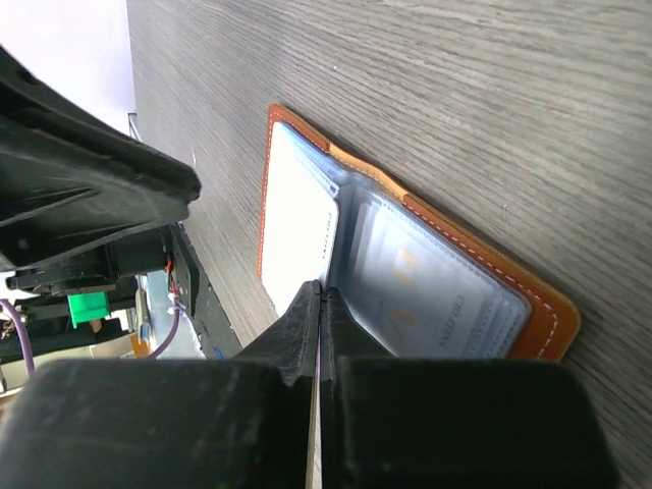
### Under 4 centimeters from my fingertips to the card holder located at (551, 328)?
No

